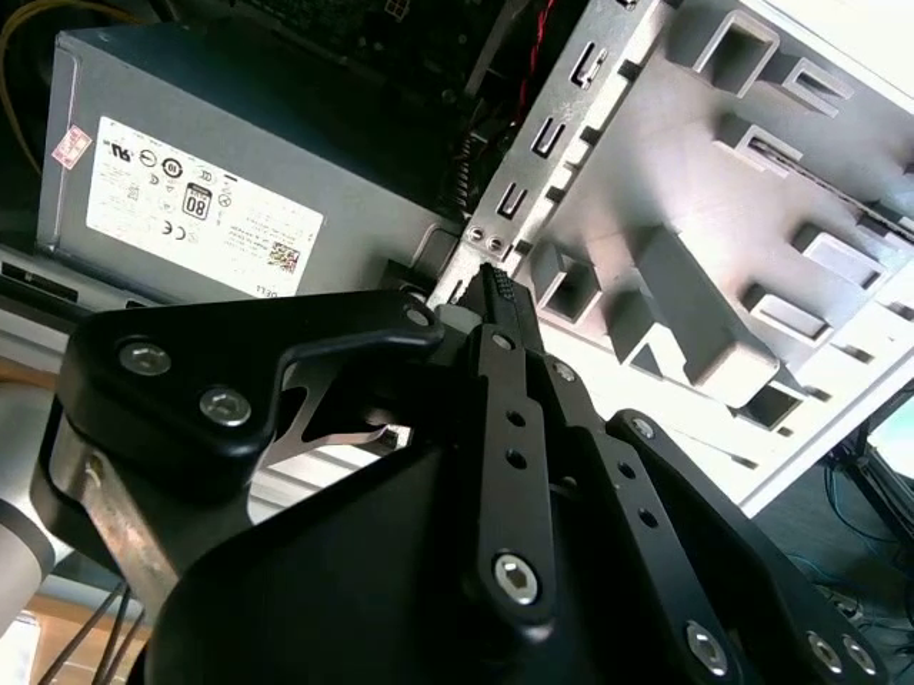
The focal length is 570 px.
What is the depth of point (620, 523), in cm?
8.3
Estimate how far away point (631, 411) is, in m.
0.123
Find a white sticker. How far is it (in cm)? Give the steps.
Position in the image: (163, 200)
Edge pixels: (93, 170), (305, 261)
Span in pixels = √((305 − 93)² + (261 − 170)²) = 231 px
Physical span ≈ 7.7 cm
Distance from the camera = focal length × physical span / span in pixels = 570 × 7.7 / 231 = 19.0 cm
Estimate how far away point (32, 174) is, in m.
0.263
